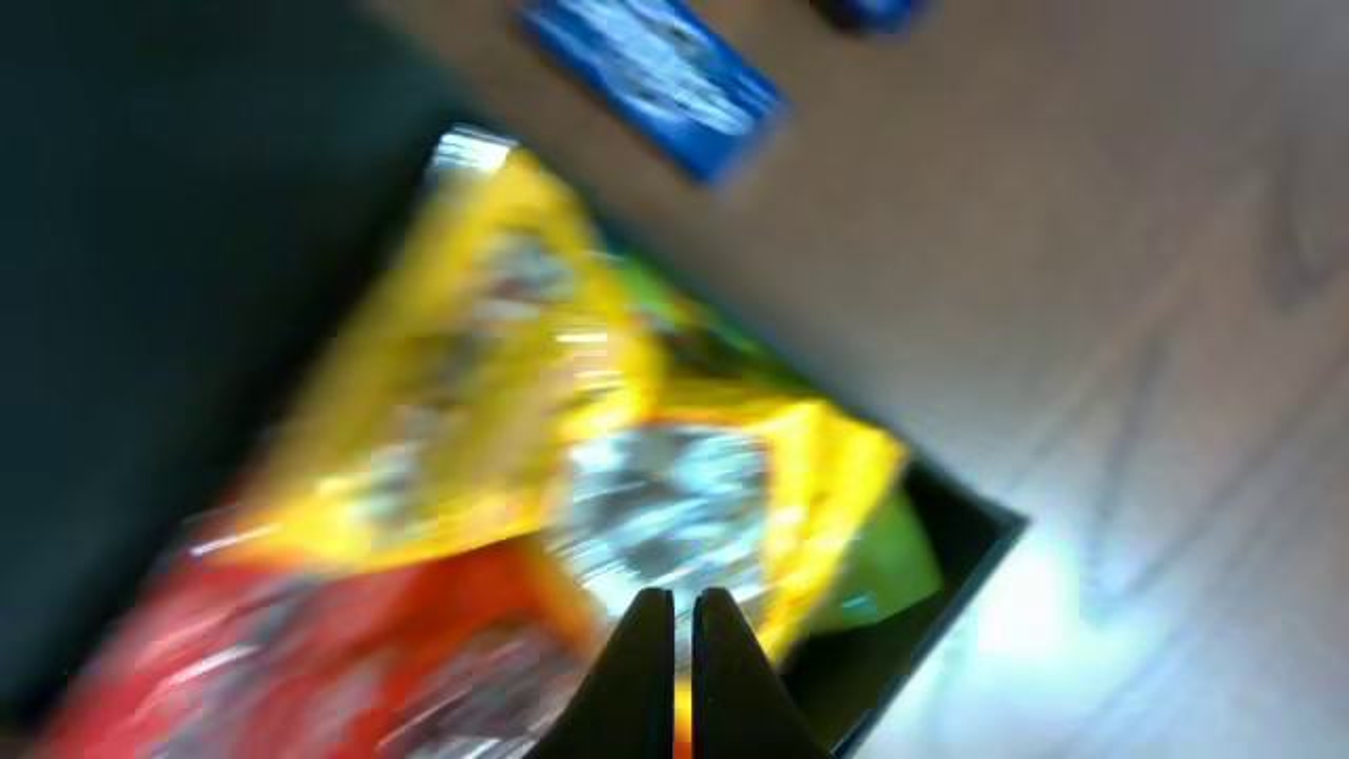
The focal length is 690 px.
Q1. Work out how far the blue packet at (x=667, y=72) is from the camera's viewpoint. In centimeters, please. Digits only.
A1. 21

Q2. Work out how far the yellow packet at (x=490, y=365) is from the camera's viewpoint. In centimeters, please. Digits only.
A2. 17

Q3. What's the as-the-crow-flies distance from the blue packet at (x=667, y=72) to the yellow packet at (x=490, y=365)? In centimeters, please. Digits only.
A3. 11

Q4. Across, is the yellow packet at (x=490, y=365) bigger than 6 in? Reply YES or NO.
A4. NO

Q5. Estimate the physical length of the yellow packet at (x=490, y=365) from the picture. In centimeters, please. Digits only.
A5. 11

